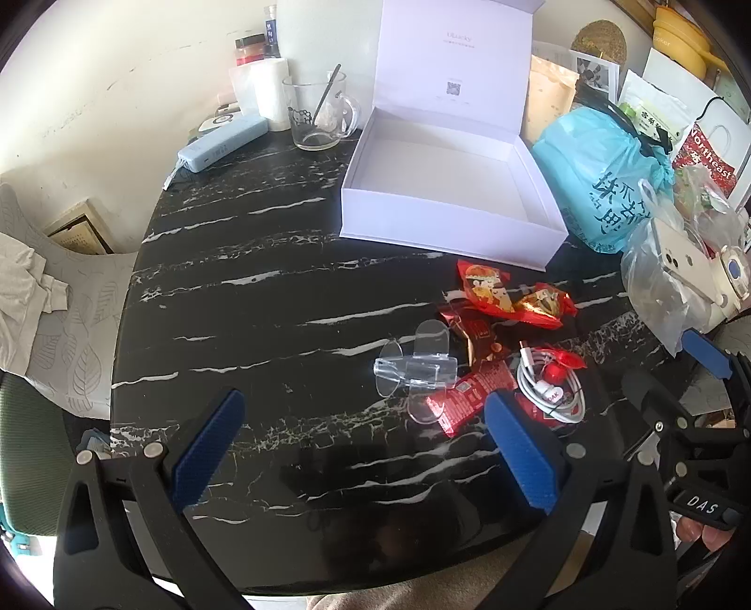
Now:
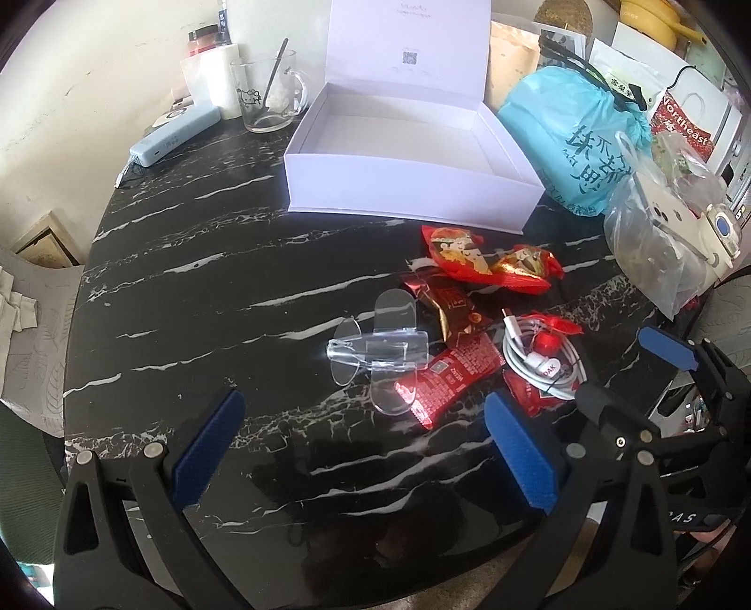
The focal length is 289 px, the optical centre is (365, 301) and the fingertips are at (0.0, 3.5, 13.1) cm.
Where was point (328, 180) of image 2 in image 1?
[379, 215]
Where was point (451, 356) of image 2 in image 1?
[474, 379]
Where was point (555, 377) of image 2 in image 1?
[557, 402]
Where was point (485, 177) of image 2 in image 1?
[518, 222]
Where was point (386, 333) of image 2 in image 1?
[423, 357]
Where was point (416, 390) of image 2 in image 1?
[443, 405]
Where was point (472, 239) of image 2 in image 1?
[501, 277]
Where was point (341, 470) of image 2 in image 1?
[376, 466]
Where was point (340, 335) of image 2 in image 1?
[384, 355]
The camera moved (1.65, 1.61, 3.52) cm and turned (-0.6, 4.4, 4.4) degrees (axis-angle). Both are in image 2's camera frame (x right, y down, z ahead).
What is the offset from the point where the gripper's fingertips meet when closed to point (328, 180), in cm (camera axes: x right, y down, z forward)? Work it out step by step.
Same point in image 1: (379, 215)
Lens distortion: too large to triangulate
Depth by eye ≈ 21.7 cm
Right of the camera ≈ -3.0 cm
Down from the camera ≈ -9.7 cm
Offset = (right, down, depth) - fingertips = (-3.0, -9.7, 21.7) - (0.0, 3.5, 13.1) = (-3.0, -13.2, 8.6) cm
Between the fingers? no
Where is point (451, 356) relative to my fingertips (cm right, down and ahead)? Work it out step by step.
Same point in image 1: (474, 379)
Lens distortion: too large to triangulate
Depth by eye ≈ 17.5 cm
Right of the camera ≈ 5.4 cm
Down from the camera ≈ 3.5 cm
Offset = (right, down, depth) - fingertips = (5.4, 3.5, 17.5) - (0.0, 3.5, 13.1) = (5.4, 0.0, 4.4) cm
Between the fingers? no
